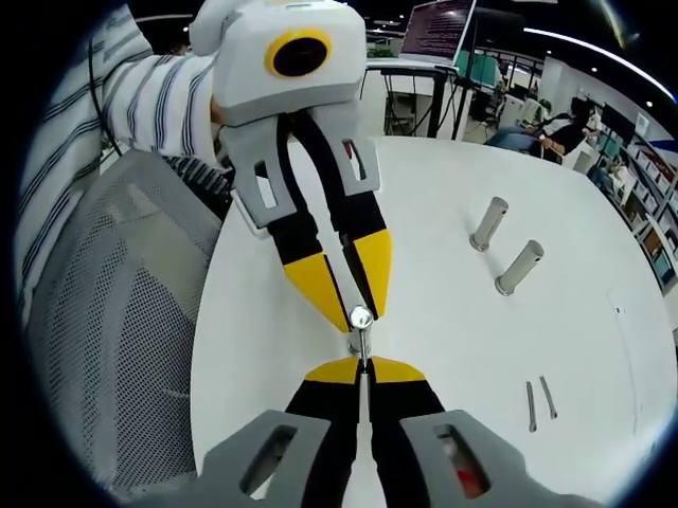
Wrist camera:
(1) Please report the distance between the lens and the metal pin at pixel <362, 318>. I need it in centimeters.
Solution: Roughly 11.8 centimeters.
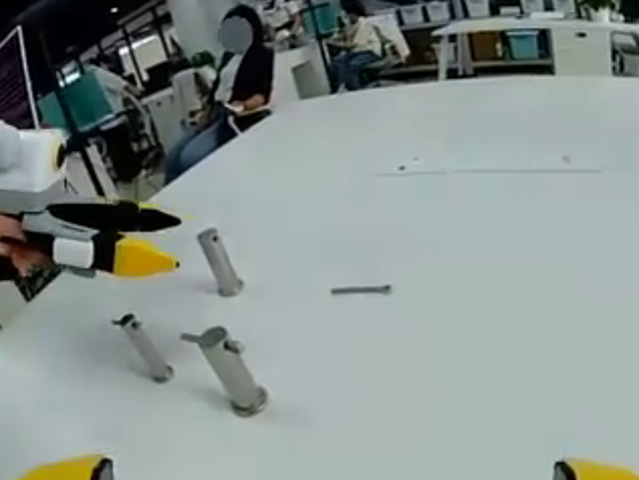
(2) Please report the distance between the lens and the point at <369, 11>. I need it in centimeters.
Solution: Roughly 496.4 centimeters.
